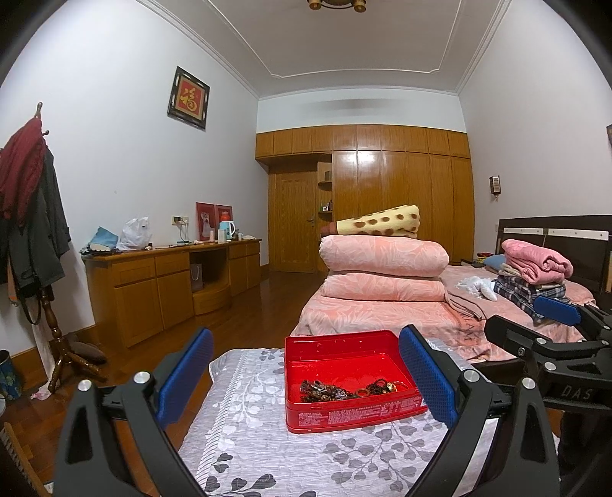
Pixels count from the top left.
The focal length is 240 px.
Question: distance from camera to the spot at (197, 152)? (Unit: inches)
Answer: roughly 90.5 inches

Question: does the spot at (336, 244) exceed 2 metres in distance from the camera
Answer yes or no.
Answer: no

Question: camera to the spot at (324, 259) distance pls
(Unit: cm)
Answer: roughly 116.6 centimetres

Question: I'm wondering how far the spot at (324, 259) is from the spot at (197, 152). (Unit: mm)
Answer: roughly 2154 millimetres

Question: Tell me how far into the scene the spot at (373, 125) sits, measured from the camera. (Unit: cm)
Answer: roughly 313.9 centimetres

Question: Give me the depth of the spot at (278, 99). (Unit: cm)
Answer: roughly 344.2 centimetres

